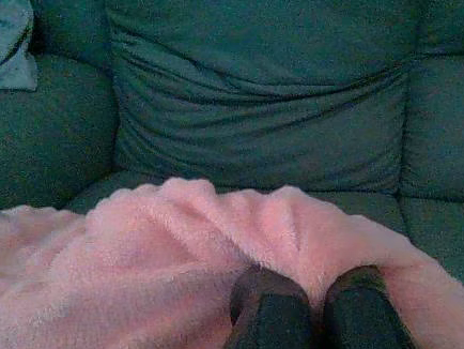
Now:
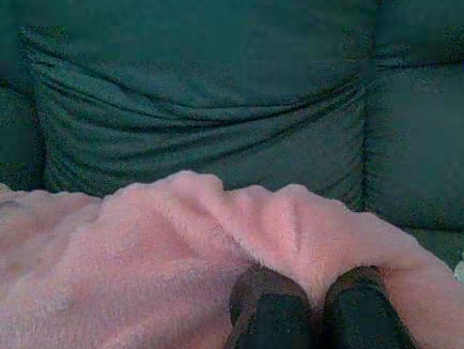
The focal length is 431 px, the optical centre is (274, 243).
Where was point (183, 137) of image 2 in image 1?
[244, 110]
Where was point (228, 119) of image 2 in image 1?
[285, 95]
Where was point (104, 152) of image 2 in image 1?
[173, 121]
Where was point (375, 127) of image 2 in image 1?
[415, 109]
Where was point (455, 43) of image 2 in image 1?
out of view
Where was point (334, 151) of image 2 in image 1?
[377, 128]
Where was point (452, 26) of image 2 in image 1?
out of view
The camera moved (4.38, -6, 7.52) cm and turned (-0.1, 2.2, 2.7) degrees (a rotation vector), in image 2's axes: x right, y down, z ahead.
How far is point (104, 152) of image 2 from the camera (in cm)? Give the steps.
Match in image 1: (173, 121)
Lens distortion: small
Without the rotation = (173, 121) rotated by (0.1, -2.2, -2.7) degrees = (150, 124)
Shift in x = 150 - 104 = 46 px
Pixels from centre = 150 - 274 = -124 px
Depth = (focal length · move right - pixels from centre · move ahead) / shift = (431 · 4.38 - (-124) · 7.52) / 46 = (1887.78 - (-932.48)) / 46 = 2820.26 / 46 = 61.3 cm
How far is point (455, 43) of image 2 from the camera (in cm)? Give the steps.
Match in image 1: out of view, so can't triangulate
Estimated depth ≈ 57.5 cm
